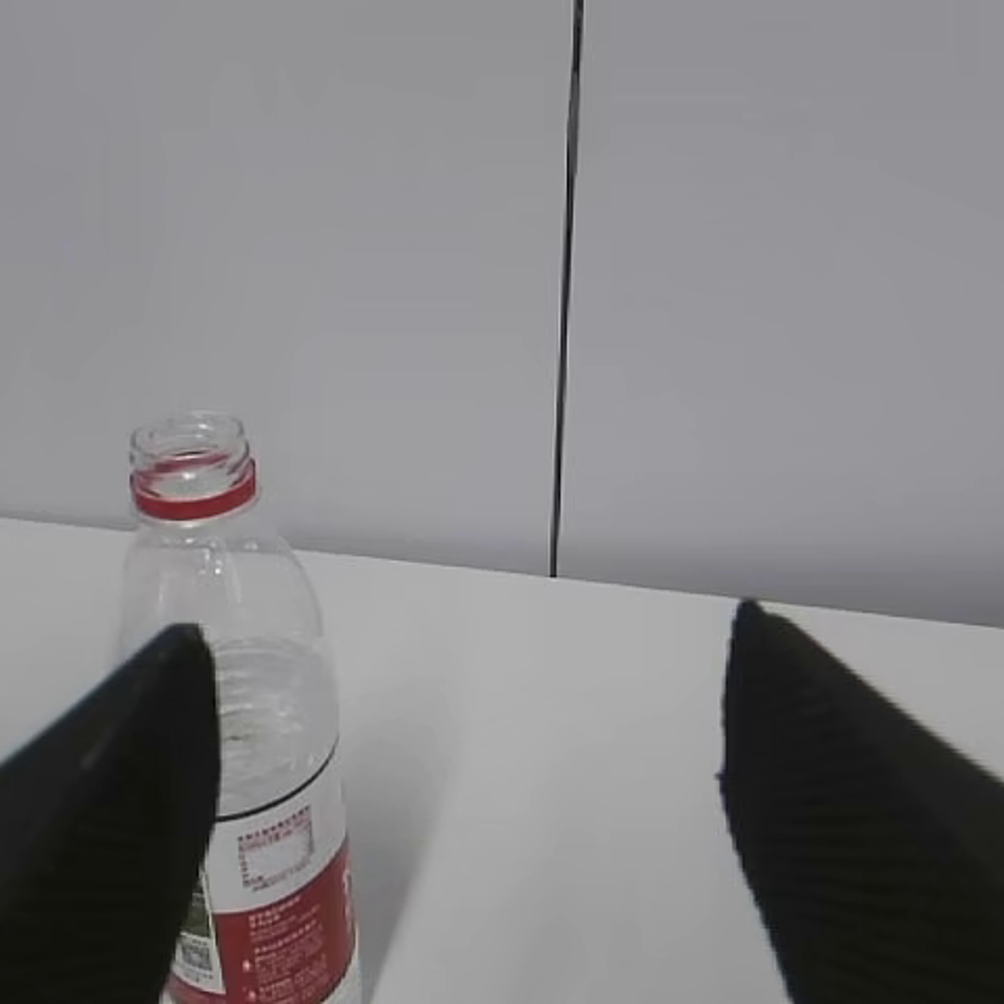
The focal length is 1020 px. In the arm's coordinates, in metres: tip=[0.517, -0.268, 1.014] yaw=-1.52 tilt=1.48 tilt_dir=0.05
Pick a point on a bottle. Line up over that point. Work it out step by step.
Bottle: pixel (270, 929)
Spot straight below the gripper: below the picture
Gap right in the picture ≈ -0.049 m
Gap up in the picture ≈ 0.106 m
Picture right, in the arm's axes = (cos(yaw), sin(yaw)) = (cos(-1.52), sin(-1.52)) = (0.051, -0.999)
Picture up, in the arm's axes = (-sin(yaw), cos(yaw)) = (0.999, 0.051)
Move = gap right × picture right + gap up × picture up = -0.049 × (0.051, -0.999) + 0.106 × (0.999, 0.051) = (0.103, 0.054) m
Target = tip + move = (0.517, -0.268) + (0.103, 0.054) = (0.620, -0.214) m
Length of the move = √(0.103² + 0.054²) = 0.116 m
Lined up before moving (within 0.02 m)? 0.116 ≥ 0.02, so no
